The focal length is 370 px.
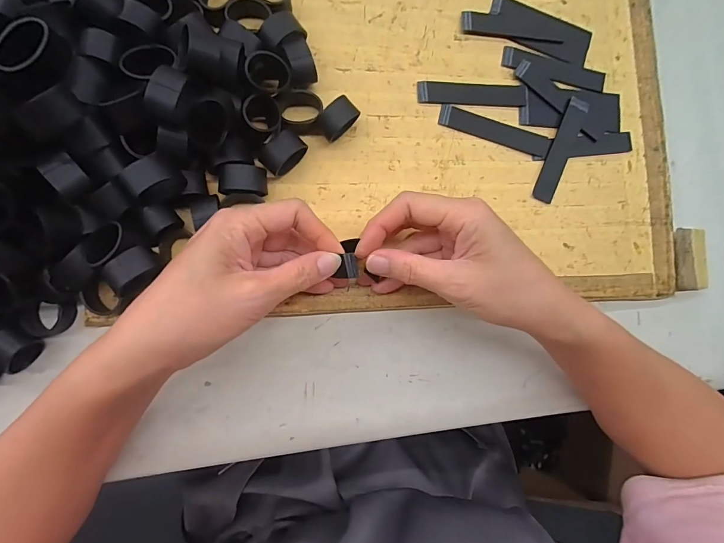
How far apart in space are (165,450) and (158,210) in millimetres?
168

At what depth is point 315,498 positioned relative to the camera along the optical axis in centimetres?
31.8

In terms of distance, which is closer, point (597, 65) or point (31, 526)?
point (31, 526)

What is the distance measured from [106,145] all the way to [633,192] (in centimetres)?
39.6

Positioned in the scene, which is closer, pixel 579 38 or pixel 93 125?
pixel 93 125

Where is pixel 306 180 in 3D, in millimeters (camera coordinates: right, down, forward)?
(-42, -69, 281)

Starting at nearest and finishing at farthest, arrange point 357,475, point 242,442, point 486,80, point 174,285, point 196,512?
point 174,285 → point 242,442 → point 486,80 → point 357,475 → point 196,512

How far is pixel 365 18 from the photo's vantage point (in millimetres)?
294

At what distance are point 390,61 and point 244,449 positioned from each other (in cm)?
31.7

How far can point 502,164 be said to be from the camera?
0.303 m

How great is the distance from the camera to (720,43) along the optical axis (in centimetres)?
36.1

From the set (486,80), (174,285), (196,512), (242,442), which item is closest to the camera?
(174,285)

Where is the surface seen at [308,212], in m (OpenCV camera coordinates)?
(-0.034, -0.037, 0.232)

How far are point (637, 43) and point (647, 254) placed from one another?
0.190 m

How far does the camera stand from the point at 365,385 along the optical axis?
0.942ft

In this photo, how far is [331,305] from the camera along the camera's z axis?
0.905ft

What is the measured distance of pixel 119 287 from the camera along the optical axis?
0.215 metres

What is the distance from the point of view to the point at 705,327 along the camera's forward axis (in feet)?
1.120

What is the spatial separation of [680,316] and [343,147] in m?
0.336

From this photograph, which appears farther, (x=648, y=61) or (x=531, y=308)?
(x=648, y=61)

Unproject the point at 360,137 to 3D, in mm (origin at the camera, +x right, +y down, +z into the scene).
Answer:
(-1, -104, 288)

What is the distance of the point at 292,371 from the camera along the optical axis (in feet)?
0.923

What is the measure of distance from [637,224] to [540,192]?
0.092 meters
